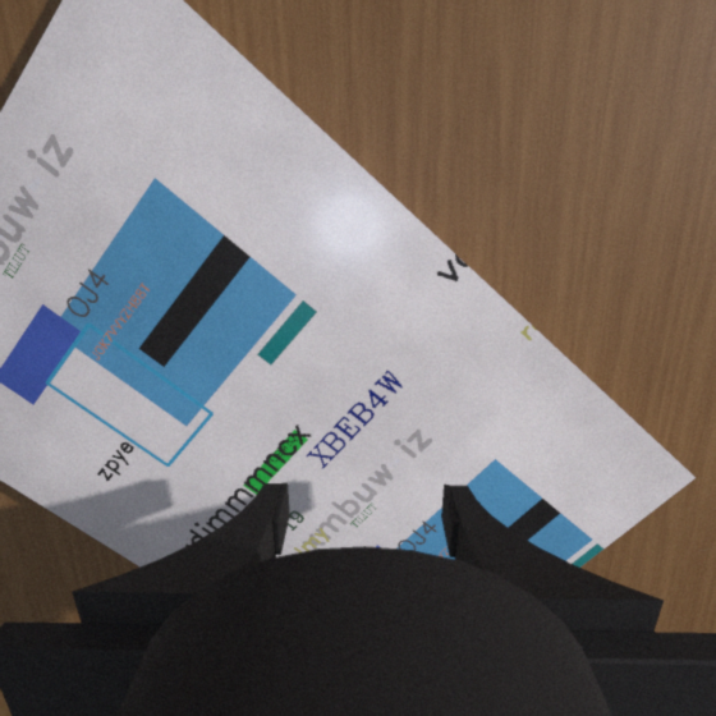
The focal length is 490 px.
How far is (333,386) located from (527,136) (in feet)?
0.31

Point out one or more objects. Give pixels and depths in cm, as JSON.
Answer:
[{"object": "book", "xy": [264, 322], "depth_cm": 15.0}]

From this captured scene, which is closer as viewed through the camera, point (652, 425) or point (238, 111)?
point (238, 111)

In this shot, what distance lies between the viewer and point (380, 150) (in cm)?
14.2

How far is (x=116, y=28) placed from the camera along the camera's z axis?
12.4 cm

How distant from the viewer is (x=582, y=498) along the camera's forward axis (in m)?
0.17

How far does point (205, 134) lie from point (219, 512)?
0.12m

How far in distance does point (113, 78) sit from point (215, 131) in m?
0.03

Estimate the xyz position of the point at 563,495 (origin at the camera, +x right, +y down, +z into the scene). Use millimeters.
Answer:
(71, 48, 170)

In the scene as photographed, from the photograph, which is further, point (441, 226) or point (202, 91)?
point (441, 226)

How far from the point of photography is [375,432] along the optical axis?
0.533 ft

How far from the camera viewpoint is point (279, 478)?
0.17 m

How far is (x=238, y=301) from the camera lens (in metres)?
0.15

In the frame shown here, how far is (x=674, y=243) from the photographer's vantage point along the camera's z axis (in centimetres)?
15.0

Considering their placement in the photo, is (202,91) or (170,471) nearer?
(202,91)

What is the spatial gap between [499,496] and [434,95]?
0.425ft

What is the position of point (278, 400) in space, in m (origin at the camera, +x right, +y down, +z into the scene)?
(-0.026, 0.014, 0.159)

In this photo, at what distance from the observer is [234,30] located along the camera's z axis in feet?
0.43
